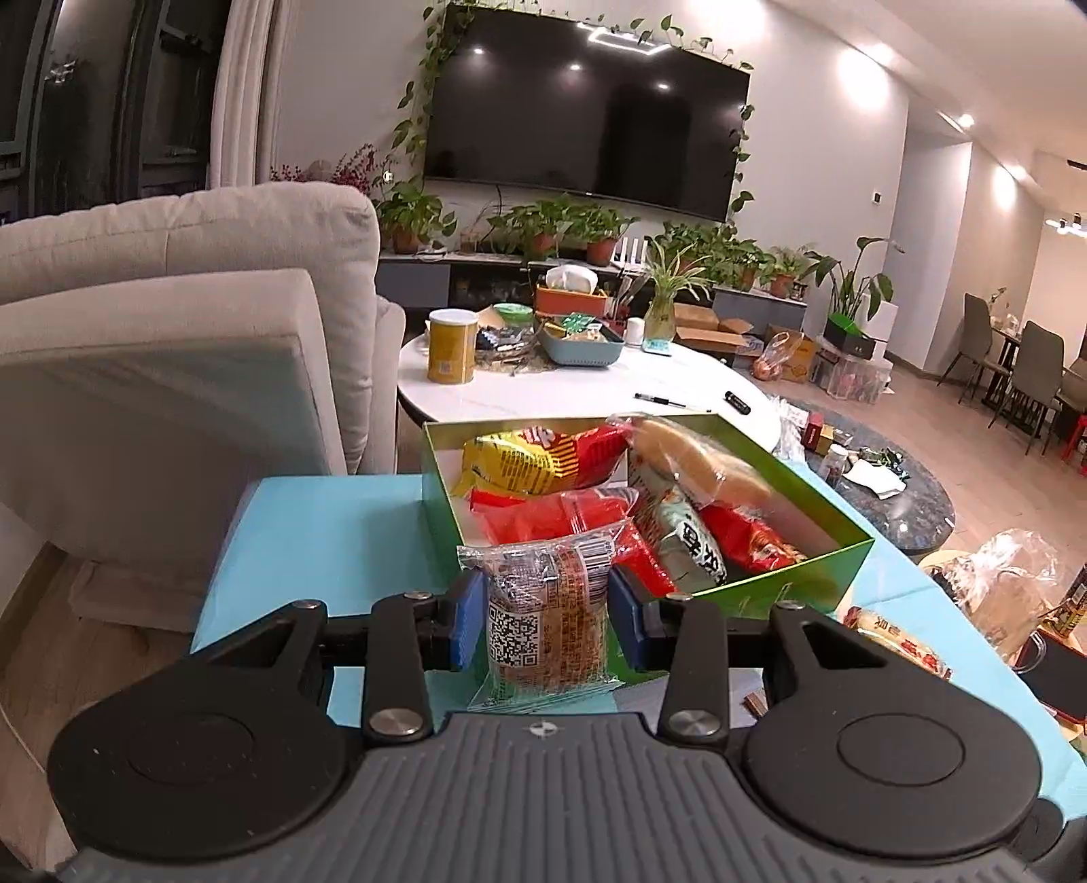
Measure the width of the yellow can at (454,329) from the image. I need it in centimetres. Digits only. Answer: 7.8
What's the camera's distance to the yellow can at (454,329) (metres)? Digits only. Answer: 0.836
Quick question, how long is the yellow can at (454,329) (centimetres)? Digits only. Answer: 13.3
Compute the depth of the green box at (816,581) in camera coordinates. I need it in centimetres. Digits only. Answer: 29.7
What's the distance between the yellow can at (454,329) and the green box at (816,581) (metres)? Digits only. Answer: 0.699
